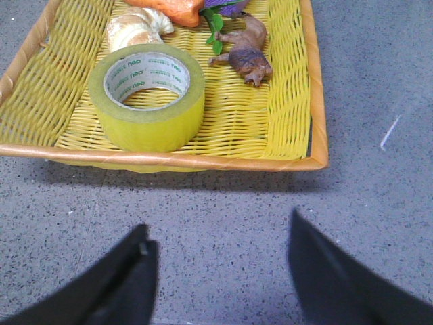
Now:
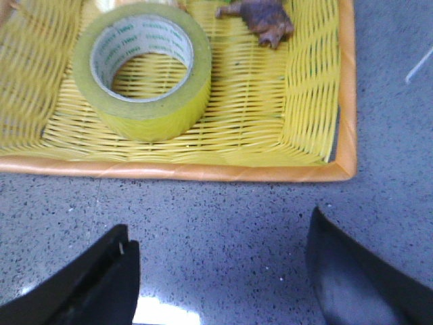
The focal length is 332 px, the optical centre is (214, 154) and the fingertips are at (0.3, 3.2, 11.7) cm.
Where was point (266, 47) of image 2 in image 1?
[251, 85]
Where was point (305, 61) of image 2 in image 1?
[283, 93]
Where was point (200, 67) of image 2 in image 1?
[196, 87]
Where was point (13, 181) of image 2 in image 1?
[19, 187]
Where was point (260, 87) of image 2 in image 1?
[246, 115]
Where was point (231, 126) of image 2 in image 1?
[221, 144]
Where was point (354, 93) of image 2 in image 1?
[323, 105]
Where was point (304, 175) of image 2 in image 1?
[284, 165]
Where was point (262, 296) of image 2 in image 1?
[251, 291]
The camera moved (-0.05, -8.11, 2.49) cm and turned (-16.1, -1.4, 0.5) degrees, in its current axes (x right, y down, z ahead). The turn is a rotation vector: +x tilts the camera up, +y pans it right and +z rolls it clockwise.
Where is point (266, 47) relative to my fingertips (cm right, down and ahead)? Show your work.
Same point in image 1: (251, 85)
Lens distortion: small
Corrected for the turn = (251, 85) rotated by (16.1, 1.4, -0.5) degrees = (263, -22)
Shift in y = -22 − 47 = -69 px
Pixels from centre = -22 − 154 = -176 px
Depth = (focal length × move down − pixels from centre × move ahead) / shift = (332 × (-8.11) − (-176) × 2.49) / (-69) = (-2692.52 − (-438.24)) / (-69) = -2254.28 / (-69) = 32.7 cm
Right of the camera = (x − centre x) × depth / focal length = (266 − 214) × 32.7 / 332 = 5.1 cm
Down from the camera = (y − centre y) × depth / focal length = (47 − 154) × 32.7 / 332 = -10.5 cm
From the fingertips = (right, down, depth) − fingertips = (5.1, -10.5, 32.7) − (0.3, 3.2, 11.7) = (4.8, -13.7, 21.0) cm
Would closing now pinch that exact spot? no
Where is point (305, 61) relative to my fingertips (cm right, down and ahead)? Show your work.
Same point in image 1: (283, 93)
Lens distortion: small
Corrected for the turn = (283, 93) rotated by (16.1, 1.4, -0.5) degrees = (298, -13)
Shift in y = -13 − 61 = -74 px
Pixels from centre = -13 − 154 = -167 px
Depth = (focal length × move down − pixels from centre × move ahead) / shift = (332 × (-8.11) − (-167) × 2.49) / (-74) = (-2692.52 − (-415.83)) / (-74) = -2276.69 / (-74) = 30.8 cm
Right of the camera = (x − centre x) × depth / focal length = (305 − 214) × 30.8 / 332 = 8.4 cm
Down from the camera = (y − centre y) × depth / focal length = (61 − 154) × 30.8 / 332 = -8.6 cm
From the fingertips = (right, down, depth) − fingertips = (8.4, -8.6, 30.8) − (0.3, 3.2, 11.7) = (8.1, -11.8, 19.1) cm
Would closing now pinch that exact spot? no
